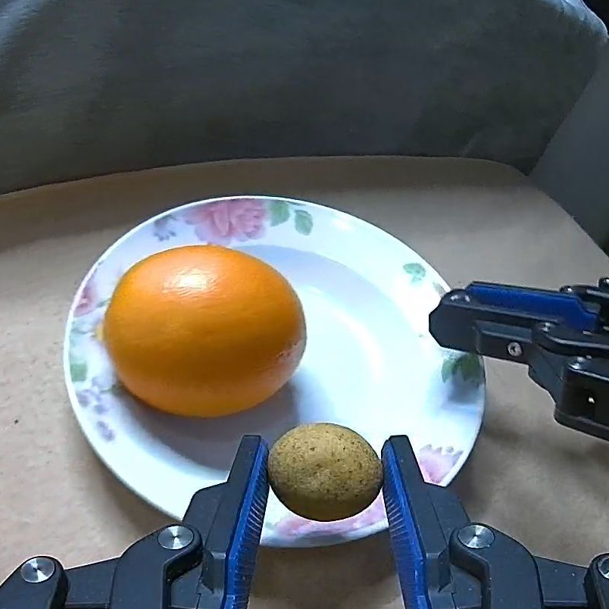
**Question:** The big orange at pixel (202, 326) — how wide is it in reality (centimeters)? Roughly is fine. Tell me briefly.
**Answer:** Close to 7 centimetres.

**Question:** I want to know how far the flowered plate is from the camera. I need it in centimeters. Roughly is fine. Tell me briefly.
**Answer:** About 22 centimetres.

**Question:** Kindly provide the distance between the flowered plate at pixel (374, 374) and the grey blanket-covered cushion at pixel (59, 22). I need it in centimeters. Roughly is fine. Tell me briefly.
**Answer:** About 23 centimetres apart.

